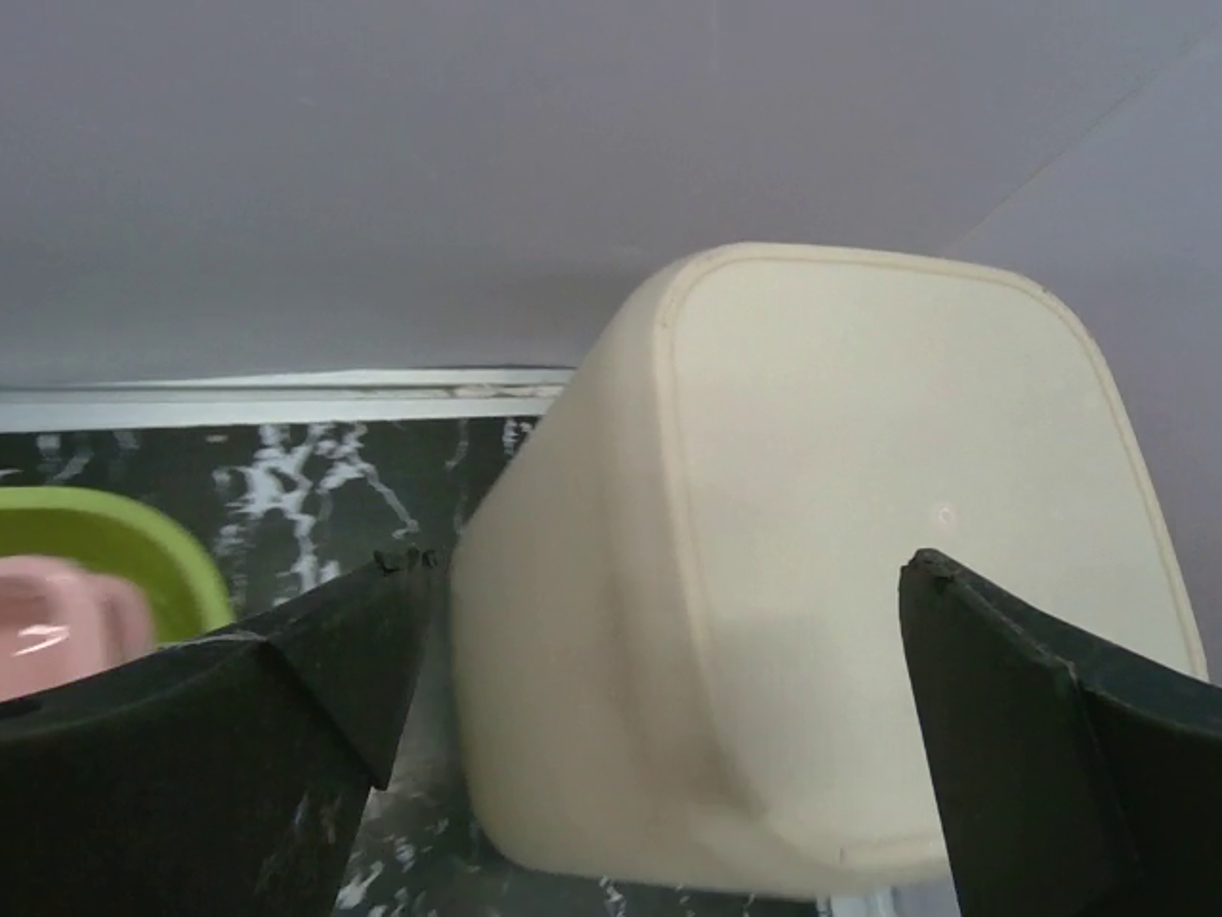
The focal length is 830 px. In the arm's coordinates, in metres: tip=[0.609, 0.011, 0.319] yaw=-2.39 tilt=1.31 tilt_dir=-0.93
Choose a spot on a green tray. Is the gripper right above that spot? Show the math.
Green tray: at (86, 526)
Going straight down, the gripper lands at: (465, 730)
Error right in the picture ≈ -0.154 m
Error up in the picture ≈ 0.064 m
Picture right, in the arm's axes = (cos(yaw), sin(yaw)) = (cos(-2.39), sin(-2.39)) = (-0.731, -0.683)
Picture up, in the arm's axes = (-sin(yaw), cos(yaw)) = (0.683, -0.731)
Move = error right * picture right + error up * picture up = -0.154 * (-0.731, -0.683) + 0.064 * (0.683, -0.731) = (0.156, 0.058) m
Target = tip + move = (0.609, 0.011) + (0.156, 0.058) = (0.765, 0.069) m
Length of the move = sqrt(0.156^2 + 0.058^2) = 0.166 m
Lined up (within 0.02 m)? 0.166 >= 0.02, so no
